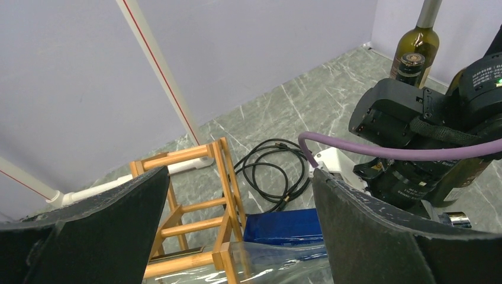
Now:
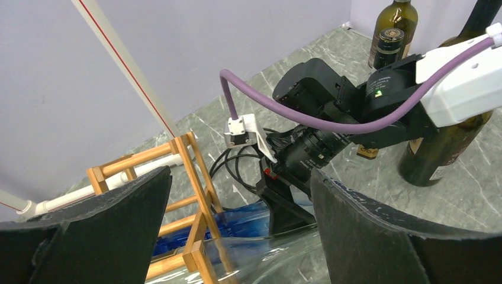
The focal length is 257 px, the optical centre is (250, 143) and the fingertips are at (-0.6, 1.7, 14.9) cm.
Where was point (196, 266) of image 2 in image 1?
[223, 265]
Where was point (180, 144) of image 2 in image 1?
[216, 148]
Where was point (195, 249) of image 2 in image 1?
[224, 250]
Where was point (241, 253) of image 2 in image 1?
[262, 258]
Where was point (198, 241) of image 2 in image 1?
[226, 242]
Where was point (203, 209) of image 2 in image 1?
[230, 212]
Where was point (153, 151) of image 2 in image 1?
[191, 152]
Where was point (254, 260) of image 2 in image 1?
[273, 266]
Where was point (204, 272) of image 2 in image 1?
[230, 271]
